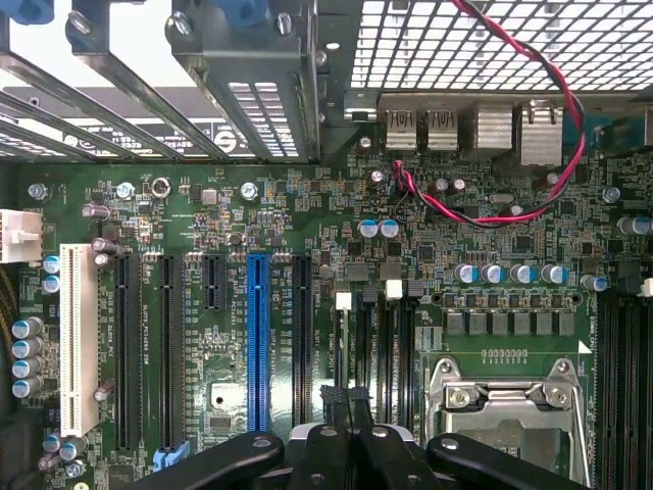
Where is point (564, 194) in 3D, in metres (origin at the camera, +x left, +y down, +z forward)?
(-0.114, -0.026, 0.191)

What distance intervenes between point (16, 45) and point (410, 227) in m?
0.153

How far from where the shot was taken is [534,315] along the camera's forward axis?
0.616 ft

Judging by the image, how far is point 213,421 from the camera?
19.1 centimetres

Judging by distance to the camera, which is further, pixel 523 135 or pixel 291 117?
pixel 523 135

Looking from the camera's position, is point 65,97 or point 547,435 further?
point 547,435

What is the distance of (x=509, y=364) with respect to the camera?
0.627 feet

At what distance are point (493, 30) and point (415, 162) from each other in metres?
0.107

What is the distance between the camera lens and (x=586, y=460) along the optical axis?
0.615ft

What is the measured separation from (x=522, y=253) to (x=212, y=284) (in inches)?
5.77

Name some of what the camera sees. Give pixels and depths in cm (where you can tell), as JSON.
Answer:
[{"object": "red-black cable", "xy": [564, 181]}, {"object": "metal processor socket", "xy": [510, 409], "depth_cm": 18.4}]

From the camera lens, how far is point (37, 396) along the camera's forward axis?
19.1 centimetres

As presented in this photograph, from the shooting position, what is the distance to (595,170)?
19.1 centimetres

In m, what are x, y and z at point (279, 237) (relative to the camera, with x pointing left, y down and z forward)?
(0.022, -0.006, 0.190)

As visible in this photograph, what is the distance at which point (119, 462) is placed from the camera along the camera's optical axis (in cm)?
19.2

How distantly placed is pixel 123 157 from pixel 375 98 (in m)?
0.116

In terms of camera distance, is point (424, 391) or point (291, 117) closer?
point (291, 117)

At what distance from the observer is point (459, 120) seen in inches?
6.88
